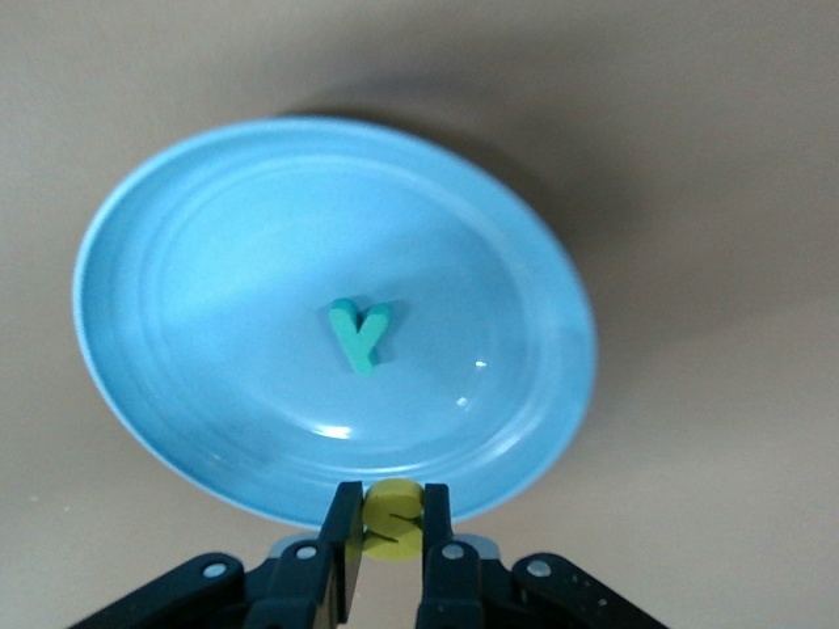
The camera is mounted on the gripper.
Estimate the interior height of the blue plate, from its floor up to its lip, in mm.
21 mm

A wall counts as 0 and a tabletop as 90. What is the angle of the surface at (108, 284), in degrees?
44°

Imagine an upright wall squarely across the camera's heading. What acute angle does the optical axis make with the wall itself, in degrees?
32°

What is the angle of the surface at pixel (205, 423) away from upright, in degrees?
67°

